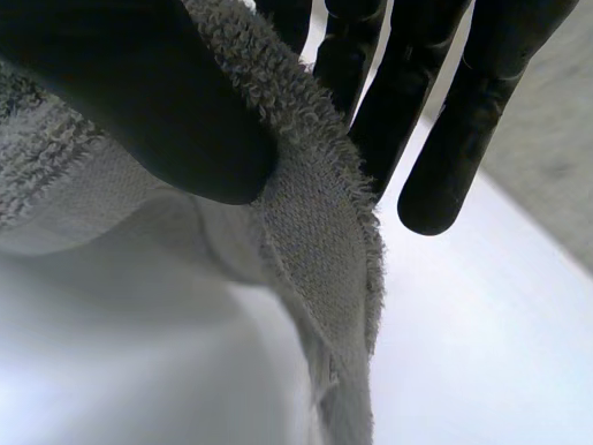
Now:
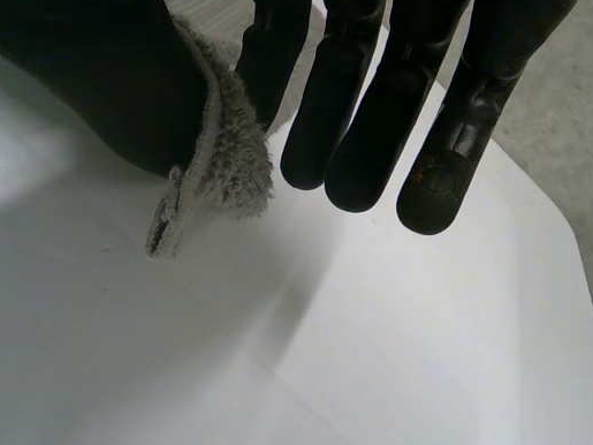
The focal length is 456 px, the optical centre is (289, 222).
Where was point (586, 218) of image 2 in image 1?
out of view
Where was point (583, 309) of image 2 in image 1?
out of view
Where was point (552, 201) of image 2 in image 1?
out of view
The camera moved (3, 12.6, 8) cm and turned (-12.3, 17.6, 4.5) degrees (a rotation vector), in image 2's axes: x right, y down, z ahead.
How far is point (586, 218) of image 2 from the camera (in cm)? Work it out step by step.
Match in image 1: out of view, so can't triangulate
Estimated depth ≈ 62.2 cm
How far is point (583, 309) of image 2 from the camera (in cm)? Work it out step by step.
Match in image 1: out of view, so can't triangulate
Estimated depth ≈ 44.3 cm
